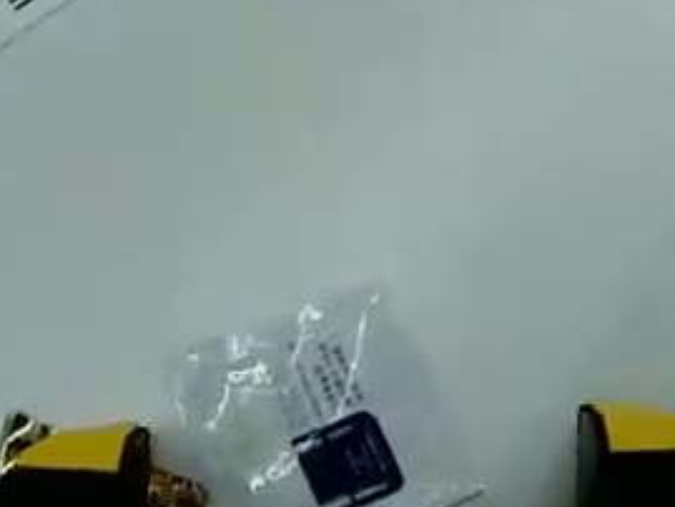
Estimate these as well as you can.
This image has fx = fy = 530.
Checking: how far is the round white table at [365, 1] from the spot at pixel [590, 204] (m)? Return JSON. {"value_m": 0.125}
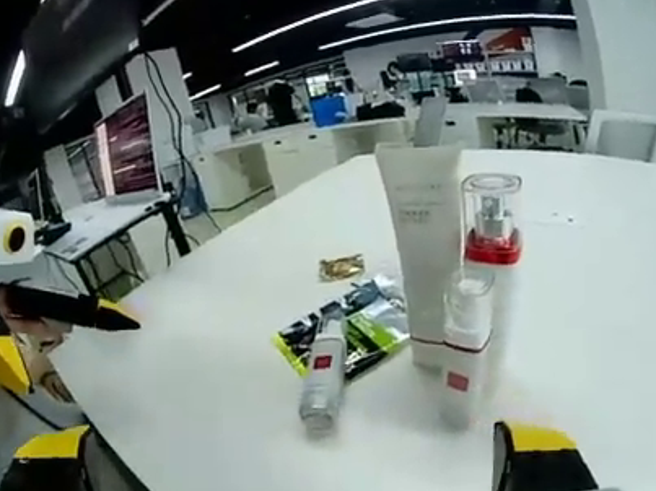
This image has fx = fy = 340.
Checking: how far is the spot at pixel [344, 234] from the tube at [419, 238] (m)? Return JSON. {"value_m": 0.370}
